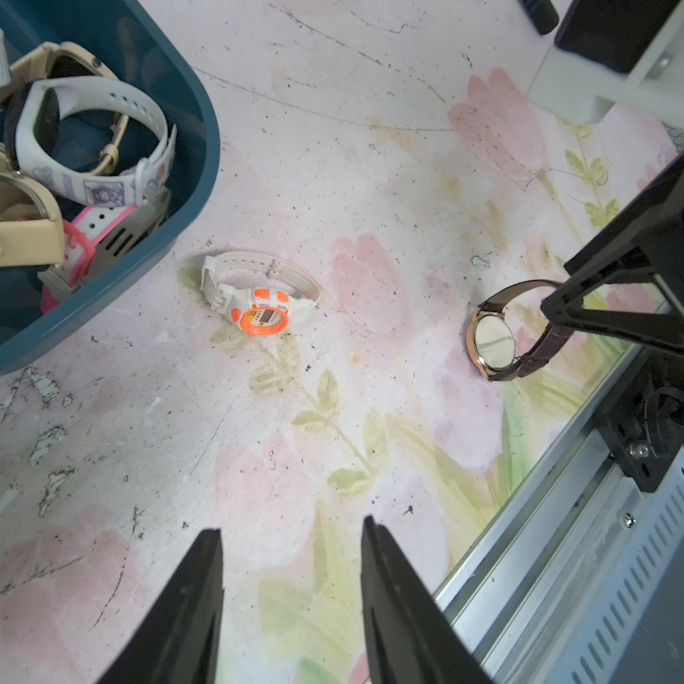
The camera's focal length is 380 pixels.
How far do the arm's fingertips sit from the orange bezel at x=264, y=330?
12.9 cm.
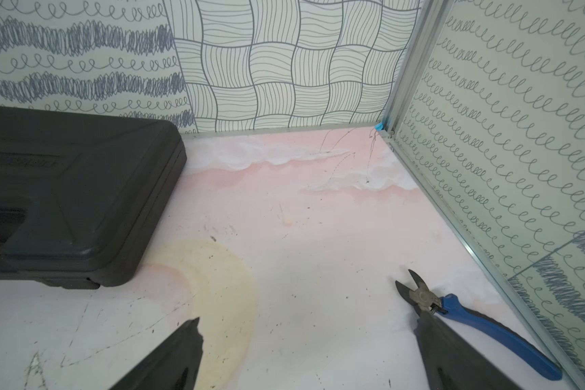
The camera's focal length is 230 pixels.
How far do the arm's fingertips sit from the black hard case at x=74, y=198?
23.8 cm.
